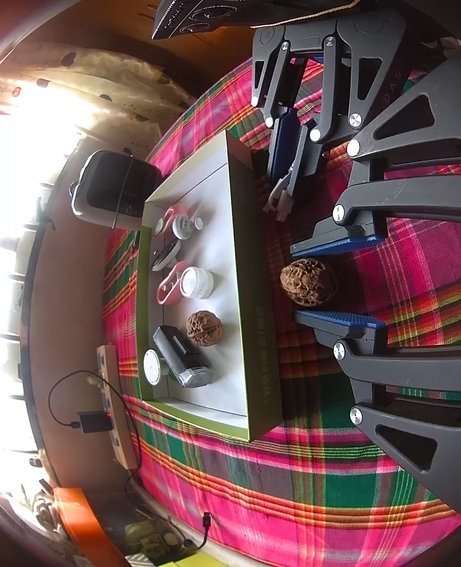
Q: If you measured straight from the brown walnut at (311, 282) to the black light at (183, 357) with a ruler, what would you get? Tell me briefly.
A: Close to 0.120 m.
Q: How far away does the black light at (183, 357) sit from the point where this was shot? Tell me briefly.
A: Around 0.167 m.
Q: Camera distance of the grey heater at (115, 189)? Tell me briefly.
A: Maybe 0.248 m.
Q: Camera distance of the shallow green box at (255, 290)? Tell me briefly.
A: It's 0.132 m away.
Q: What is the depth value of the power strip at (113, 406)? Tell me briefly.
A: The depth is 0.299 m.
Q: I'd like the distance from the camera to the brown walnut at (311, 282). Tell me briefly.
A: About 0.102 m.
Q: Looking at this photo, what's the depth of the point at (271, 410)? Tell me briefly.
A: 0.117 m, roughly.
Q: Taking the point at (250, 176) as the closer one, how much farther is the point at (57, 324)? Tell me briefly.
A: About 0.193 m further away.
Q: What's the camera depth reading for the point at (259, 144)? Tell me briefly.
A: I'd say 0.182 m.
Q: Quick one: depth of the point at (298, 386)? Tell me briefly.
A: Somewhere near 0.125 m.
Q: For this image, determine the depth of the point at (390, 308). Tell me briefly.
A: It's about 0.097 m away.
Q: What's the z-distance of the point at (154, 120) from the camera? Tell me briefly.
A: The point at (154, 120) sits about 0.576 m away.
